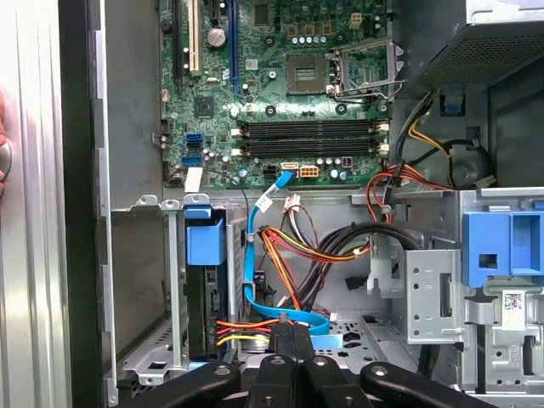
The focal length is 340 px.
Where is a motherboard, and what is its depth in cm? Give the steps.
Location: (276, 87)
Edges: (161, 94), (393, 94)
Size in pixels = 393 - 161 = 232 px
Physical size: about 24.5 cm
Distance = focal length * physical size / size in pixels = 340 * 24.5 / 232 = 35.9 cm
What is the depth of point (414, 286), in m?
0.215
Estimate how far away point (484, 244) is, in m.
0.204
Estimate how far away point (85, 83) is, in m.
0.213
